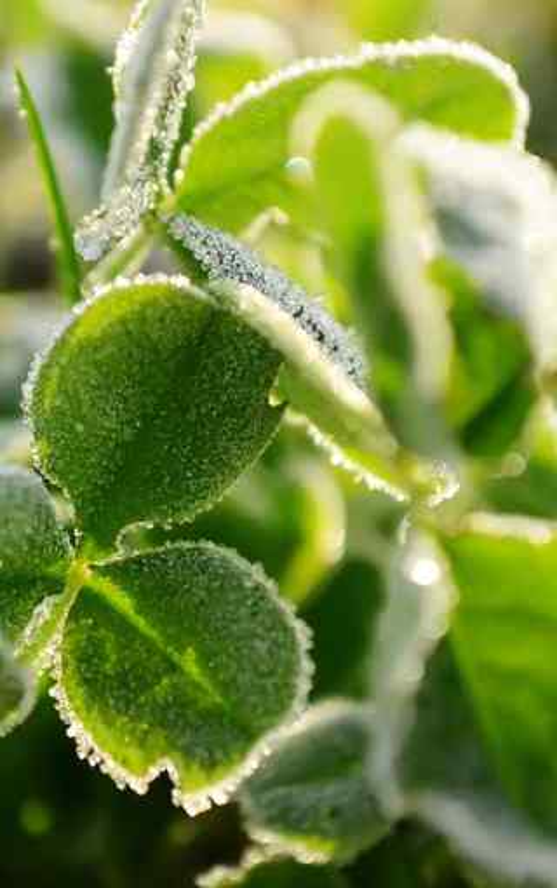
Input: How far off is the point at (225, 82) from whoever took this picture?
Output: about 19.8cm
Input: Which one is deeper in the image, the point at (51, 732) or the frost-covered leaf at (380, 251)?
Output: the point at (51, 732)
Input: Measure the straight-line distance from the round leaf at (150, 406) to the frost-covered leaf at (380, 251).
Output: about 1.8cm
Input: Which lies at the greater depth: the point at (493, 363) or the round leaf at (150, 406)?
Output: the point at (493, 363)
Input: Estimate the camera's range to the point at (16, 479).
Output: about 13.1cm
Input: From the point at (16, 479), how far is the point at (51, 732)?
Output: about 4.5cm
